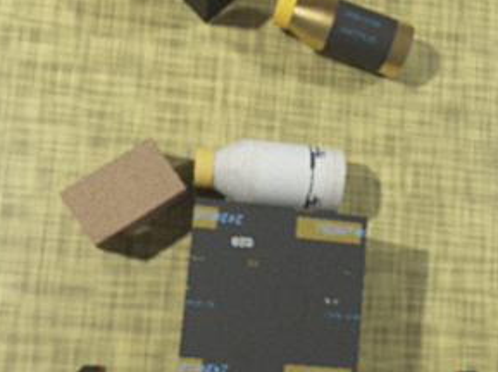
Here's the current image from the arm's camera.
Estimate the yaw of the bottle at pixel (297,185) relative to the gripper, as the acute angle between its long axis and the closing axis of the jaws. 3°.
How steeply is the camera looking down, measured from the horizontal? 78°.
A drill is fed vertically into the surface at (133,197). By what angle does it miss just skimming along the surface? 90°.
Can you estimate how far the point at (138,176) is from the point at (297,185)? 0.12 m.
